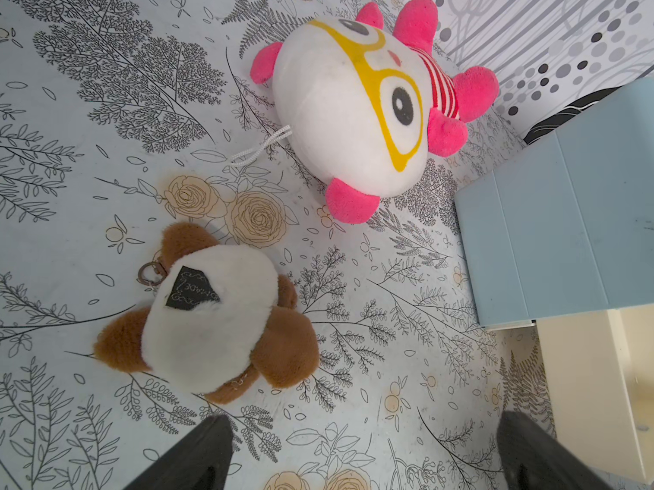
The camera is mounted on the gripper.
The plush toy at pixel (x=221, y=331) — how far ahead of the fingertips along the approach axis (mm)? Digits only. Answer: 47
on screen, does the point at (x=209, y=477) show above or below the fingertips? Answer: below
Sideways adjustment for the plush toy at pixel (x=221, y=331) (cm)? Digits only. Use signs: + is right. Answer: -6.6
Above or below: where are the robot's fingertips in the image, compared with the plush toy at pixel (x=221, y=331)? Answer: below
